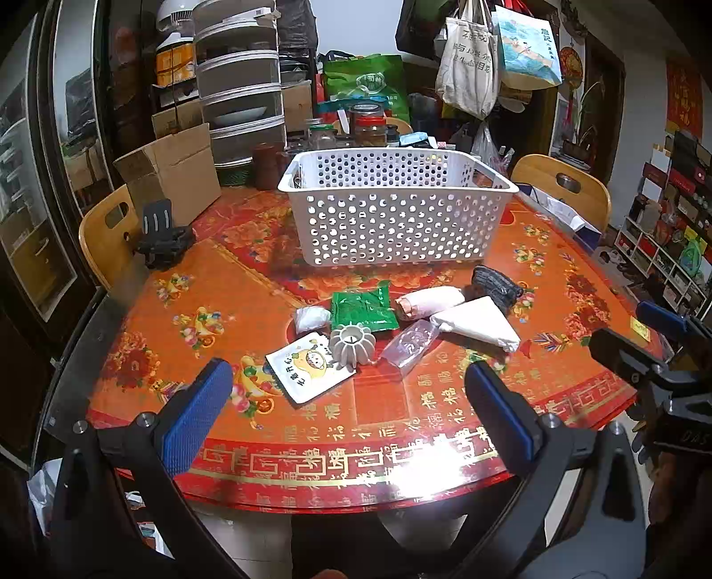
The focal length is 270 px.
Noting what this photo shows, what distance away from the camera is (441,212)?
30.6 cm

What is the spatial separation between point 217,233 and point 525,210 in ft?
2.24

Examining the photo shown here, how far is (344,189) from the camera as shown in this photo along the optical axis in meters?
0.29

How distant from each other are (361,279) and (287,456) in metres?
0.24

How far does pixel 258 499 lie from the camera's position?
158mm

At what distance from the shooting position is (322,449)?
0.20 metres

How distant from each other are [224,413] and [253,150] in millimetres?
588

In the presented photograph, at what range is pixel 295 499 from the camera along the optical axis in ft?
0.53

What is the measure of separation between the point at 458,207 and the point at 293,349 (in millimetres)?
248

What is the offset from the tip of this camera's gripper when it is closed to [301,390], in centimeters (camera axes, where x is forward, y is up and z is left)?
(10.0, -6.3, 4.3)

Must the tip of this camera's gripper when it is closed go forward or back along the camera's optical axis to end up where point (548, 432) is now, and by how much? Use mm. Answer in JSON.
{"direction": "back", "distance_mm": 74}

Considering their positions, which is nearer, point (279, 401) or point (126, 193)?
point (279, 401)

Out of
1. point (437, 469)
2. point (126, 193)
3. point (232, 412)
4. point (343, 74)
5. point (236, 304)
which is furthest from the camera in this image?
point (343, 74)

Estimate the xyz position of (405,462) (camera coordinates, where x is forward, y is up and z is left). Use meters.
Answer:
(0.184, -0.147, -0.046)

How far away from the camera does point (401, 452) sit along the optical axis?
191mm

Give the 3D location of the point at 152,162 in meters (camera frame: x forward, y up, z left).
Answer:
(0.372, 0.219, 0.360)

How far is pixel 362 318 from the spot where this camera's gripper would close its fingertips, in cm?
15.8

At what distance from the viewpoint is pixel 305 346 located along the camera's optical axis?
26.9cm

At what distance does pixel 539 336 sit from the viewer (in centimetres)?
27.0

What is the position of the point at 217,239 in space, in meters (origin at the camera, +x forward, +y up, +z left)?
(0.465, 0.077, 0.244)

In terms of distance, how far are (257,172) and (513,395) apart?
2.261ft

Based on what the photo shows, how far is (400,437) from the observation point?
7.96 inches

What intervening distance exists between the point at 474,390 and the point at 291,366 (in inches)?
7.52

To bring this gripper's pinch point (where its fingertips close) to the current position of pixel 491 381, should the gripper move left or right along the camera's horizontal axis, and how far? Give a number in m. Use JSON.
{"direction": "right", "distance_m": 0.054}

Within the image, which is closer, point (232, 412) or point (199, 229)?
point (232, 412)

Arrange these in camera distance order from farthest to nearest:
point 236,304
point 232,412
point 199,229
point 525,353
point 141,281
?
point 199,229
point 141,281
point 236,304
point 525,353
point 232,412

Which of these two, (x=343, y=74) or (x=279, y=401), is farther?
(x=343, y=74)
